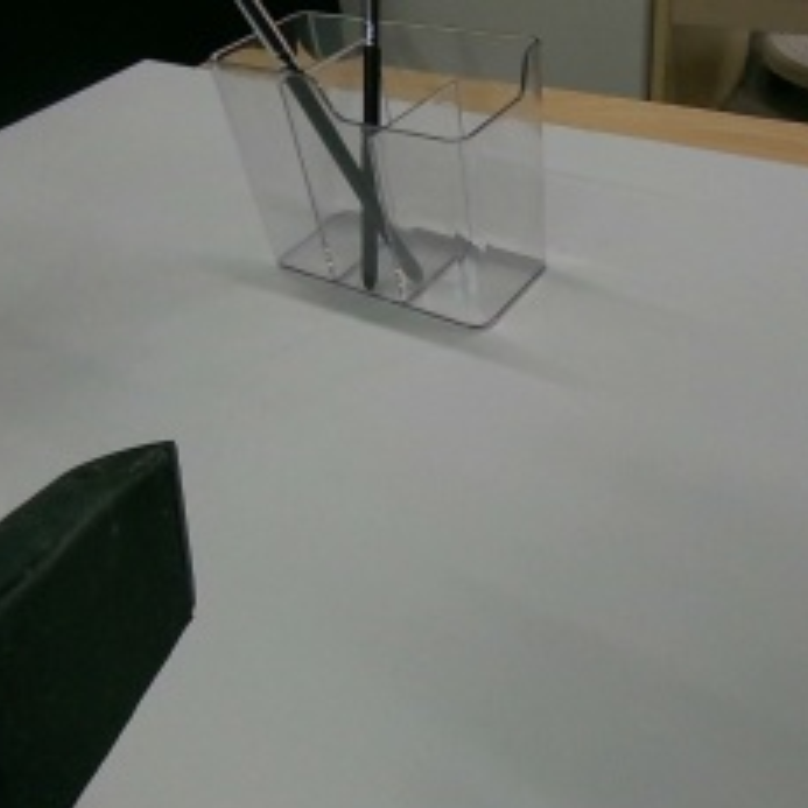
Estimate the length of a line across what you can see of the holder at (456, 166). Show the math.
True size ~ 13.3 cm
Edges: (243, 164), (540, 164)
Apparent size = 540 - 243 = 297 px
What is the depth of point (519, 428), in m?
0.28
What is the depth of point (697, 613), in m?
0.22
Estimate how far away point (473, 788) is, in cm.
19.3
